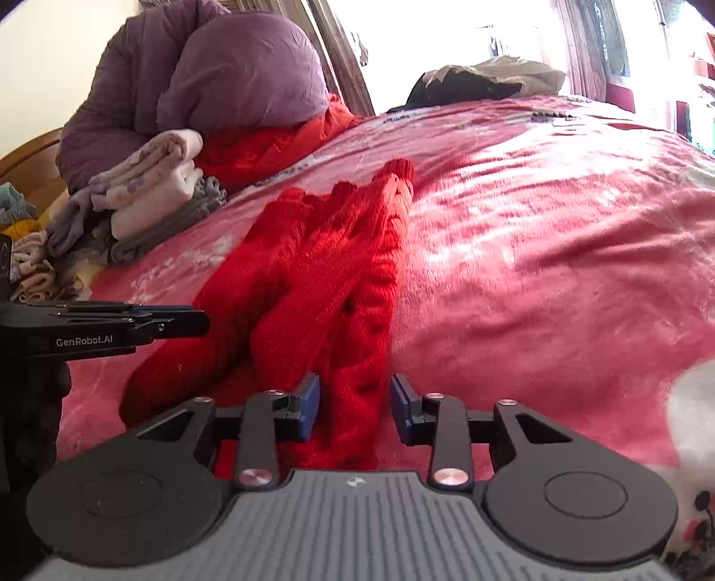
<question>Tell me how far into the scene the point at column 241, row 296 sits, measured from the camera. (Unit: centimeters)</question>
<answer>Its depth is about 22.6 centimeters.</answer>
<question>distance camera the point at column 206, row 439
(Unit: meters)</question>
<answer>0.072 meters from the camera.</answer>
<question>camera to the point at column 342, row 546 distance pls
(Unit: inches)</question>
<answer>1.6 inches or so.</answer>
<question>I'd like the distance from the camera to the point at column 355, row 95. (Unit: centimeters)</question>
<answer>192.1 centimeters.</answer>
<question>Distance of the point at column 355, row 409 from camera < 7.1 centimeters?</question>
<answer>No.</answer>
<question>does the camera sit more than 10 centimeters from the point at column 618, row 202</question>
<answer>Yes.</answer>
